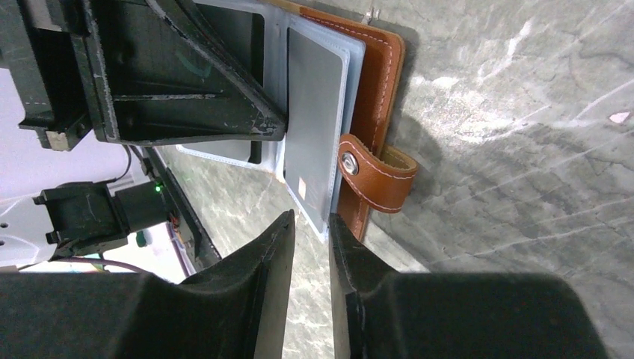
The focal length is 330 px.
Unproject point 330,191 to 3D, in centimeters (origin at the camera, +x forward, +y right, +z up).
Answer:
(14.7, 0.4, -0.6)

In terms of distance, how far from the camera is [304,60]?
5.62 inches

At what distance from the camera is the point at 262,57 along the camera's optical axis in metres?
0.17

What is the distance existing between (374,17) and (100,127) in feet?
0.41

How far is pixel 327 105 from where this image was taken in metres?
0.13

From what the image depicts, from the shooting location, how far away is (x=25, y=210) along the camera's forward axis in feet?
1.14

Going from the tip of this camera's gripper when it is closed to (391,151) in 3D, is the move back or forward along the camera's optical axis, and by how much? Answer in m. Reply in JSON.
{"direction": "back", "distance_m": 0.019}

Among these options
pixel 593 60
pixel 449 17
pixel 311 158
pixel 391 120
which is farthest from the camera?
pixel 311 158

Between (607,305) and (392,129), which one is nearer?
(607,305)

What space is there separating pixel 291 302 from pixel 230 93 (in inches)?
6.84

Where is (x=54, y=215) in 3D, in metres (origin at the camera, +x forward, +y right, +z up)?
(0.363, -0.304, -0.043)

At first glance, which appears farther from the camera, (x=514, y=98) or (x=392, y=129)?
(x=392, y=129)

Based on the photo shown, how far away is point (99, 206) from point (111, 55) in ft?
1.12

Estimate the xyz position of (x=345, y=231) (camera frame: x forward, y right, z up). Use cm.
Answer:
(11.5, 0.8, -1.9)

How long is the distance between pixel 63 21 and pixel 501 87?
143 mm

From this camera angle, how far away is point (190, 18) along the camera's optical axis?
5.49 inches

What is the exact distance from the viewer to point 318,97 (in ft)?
0.46

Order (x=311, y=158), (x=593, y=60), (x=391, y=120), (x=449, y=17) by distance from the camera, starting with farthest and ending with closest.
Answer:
(x=311, y=158), (x=391, y=120), (x=449, y=17), (x=593, y=60)

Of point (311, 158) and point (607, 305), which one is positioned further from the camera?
point (311, 158)

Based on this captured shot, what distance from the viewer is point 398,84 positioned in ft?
0.39

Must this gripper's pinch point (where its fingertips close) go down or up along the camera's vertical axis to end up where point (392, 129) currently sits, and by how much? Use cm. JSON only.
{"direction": "up", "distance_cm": 3.8}

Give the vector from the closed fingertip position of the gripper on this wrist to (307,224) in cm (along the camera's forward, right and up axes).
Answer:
(5.3, -0.4, -1.0)

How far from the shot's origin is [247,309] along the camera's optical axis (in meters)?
0.06

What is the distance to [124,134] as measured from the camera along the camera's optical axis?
149 millimetres

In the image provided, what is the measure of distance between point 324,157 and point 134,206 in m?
0.38

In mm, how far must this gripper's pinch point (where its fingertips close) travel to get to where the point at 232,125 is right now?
64

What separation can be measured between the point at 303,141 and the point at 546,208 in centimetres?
10.5
